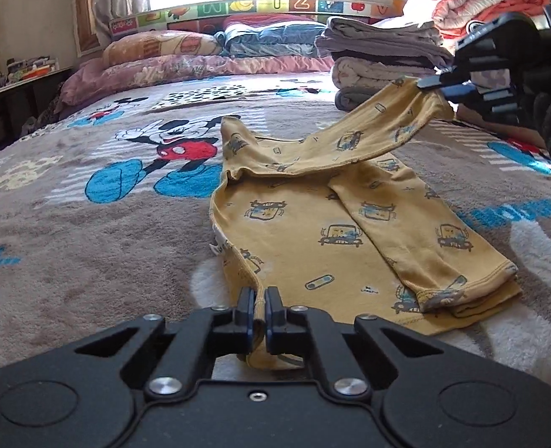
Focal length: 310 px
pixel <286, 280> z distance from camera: 19.2 cm
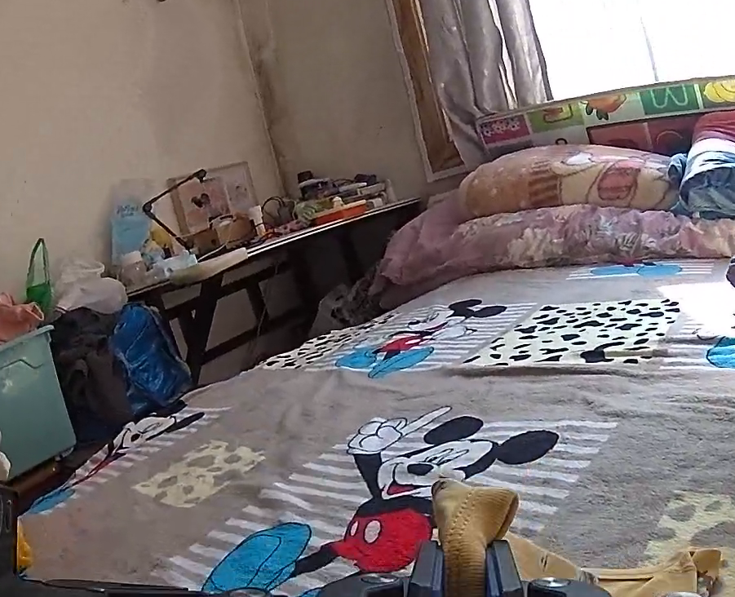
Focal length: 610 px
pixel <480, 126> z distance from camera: 179.4 cm
